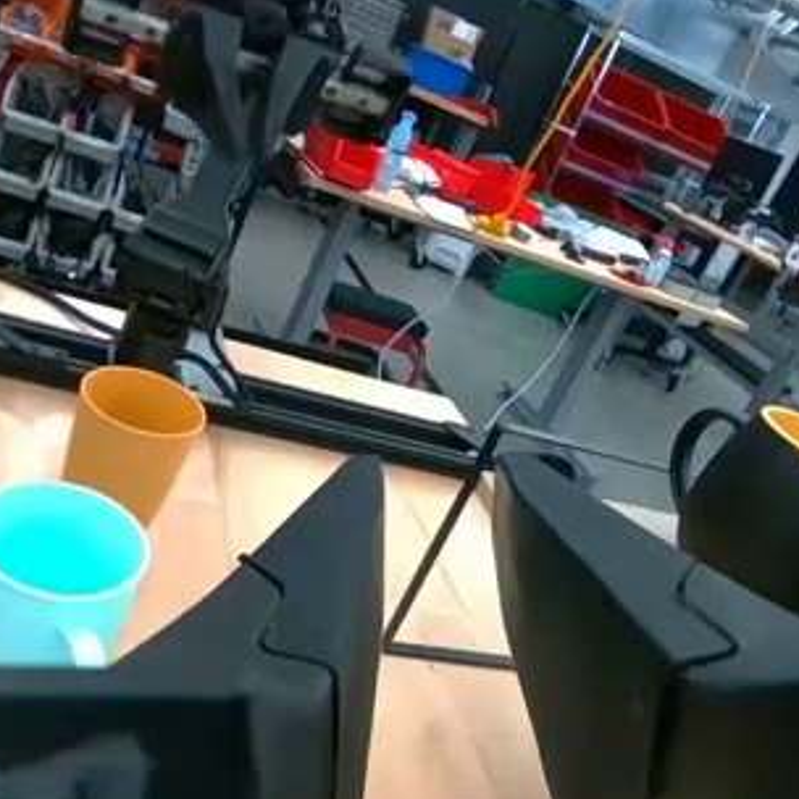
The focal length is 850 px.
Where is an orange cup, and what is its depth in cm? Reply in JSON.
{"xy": [143, 453], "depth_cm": 50.1}
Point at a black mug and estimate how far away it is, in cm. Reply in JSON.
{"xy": [797, 508], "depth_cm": 43.2}
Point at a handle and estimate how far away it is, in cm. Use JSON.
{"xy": [708, 416], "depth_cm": 53.7}
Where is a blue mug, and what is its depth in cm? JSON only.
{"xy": [53, 553], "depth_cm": 43.5}
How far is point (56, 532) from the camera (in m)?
0.434
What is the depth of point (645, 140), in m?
4.703
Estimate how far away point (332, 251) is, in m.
2.678
